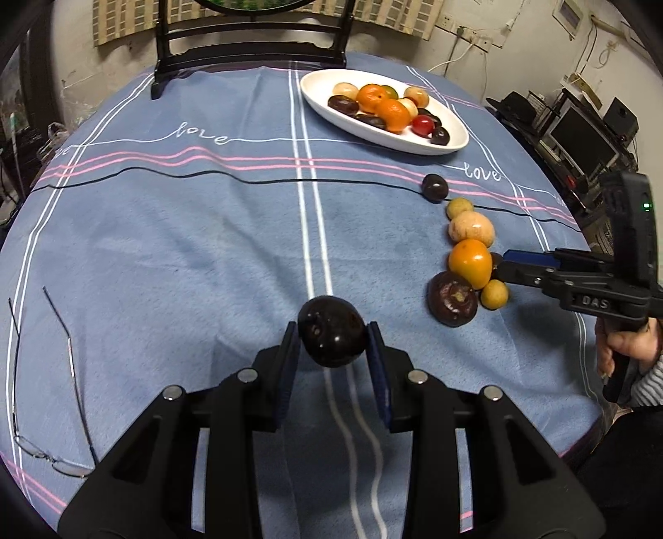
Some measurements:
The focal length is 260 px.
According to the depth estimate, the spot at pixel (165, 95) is 0.281 m from the camera.
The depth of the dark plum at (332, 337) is 0.107 m.
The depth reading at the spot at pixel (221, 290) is 0.155 m.
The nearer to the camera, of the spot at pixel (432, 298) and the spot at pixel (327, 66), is the spot at pixel (432, 298).
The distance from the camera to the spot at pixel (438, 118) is 0.317 m.
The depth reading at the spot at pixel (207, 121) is 0.249 m.
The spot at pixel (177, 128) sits 0.232 m from the camera.
